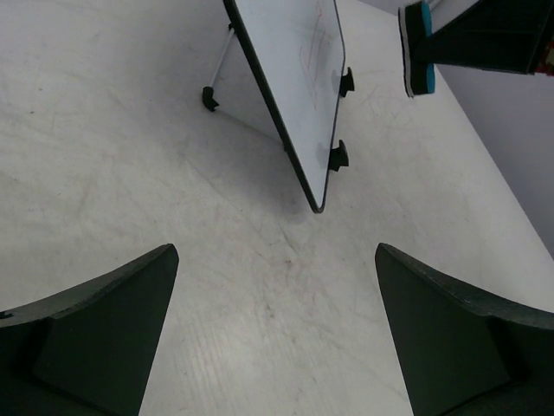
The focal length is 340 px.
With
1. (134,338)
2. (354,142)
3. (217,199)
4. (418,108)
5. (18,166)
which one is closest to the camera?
(134,338)

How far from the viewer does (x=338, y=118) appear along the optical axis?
45.1 centimetres

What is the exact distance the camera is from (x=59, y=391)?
6.9 cm

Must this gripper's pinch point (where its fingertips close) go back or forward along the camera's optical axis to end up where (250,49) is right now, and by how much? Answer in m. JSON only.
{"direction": "forward", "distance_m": 0.049}

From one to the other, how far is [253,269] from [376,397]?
159 mm

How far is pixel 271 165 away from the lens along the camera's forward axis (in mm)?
344

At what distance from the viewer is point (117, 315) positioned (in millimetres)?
92

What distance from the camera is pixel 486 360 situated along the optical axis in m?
0.07

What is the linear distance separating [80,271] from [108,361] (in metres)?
0.15

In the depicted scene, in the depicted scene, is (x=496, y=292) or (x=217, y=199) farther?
(x=496, y=292)

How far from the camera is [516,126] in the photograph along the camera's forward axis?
689mm

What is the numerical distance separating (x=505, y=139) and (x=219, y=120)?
67.5cm

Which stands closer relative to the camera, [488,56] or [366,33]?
[488,56]

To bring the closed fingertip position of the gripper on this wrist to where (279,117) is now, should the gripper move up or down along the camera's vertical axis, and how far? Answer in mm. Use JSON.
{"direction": "up", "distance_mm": 79}

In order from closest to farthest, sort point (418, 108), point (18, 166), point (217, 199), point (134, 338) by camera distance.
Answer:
1. point (134, 338)
2. point (18, 166)
3. point (217, 199)
4. point (418, 108)

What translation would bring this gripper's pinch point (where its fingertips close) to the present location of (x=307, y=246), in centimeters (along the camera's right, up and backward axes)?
(3.3, -2.3, -17.0)

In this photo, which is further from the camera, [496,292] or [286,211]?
[496,292]

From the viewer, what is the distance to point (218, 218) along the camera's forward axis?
28.3 cm

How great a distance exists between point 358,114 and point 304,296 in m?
0.30

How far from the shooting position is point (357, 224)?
14.65 inches

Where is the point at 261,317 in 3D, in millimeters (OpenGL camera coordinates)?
(-11, -90, -262)

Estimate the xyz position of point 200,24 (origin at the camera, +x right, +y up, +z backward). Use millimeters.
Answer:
(-89, 215, -394)

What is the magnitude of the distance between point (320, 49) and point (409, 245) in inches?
9.90

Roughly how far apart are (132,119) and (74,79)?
0.05 meters

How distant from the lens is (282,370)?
0.25 metres

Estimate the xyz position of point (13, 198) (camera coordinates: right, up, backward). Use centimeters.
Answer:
(-17.0, 0.4, -21.2)

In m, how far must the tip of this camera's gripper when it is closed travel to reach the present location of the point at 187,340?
0.12
